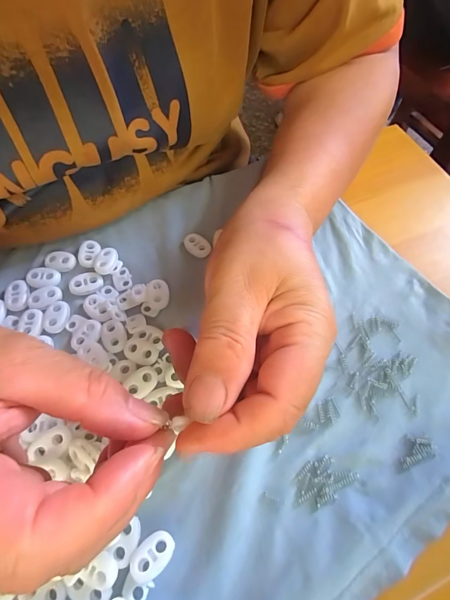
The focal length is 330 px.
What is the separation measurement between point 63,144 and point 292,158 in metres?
0.13

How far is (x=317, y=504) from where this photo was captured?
0.18 metres

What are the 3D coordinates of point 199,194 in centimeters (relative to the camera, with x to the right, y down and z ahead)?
(-2.1, -8.6, 27.1)

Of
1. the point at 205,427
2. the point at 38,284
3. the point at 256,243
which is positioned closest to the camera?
the point at 205,427

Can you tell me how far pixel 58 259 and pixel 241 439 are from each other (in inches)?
7.53

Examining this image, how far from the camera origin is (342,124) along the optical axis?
0.720ft

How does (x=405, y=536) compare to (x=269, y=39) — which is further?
(x=269, y=39)

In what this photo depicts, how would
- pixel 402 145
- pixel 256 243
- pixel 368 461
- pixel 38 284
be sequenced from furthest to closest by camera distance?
pixel 402 145, pixel 38 284, pixel 368 461, pixel 256 243

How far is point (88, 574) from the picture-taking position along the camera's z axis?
0.15m

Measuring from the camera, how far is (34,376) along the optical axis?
112mm

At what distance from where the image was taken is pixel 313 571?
0.16 metres

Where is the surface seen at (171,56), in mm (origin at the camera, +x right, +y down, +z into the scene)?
(-31, -141, 192)

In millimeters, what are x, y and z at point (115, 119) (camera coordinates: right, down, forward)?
(-62, -102, 187)

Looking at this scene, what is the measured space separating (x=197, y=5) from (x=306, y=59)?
3.66 inches

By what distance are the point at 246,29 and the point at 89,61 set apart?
0.343 feet

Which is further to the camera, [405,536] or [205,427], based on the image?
[405,536]

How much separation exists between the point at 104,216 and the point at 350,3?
21.1cm

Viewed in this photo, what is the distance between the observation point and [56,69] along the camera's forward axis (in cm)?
17.0

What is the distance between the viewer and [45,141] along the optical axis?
7.20 inches

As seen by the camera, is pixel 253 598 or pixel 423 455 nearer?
pixel 253 598

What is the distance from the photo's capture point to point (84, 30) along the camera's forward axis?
15.6 centimetres

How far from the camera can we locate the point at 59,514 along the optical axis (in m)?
0.08

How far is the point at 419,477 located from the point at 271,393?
0.402 ft
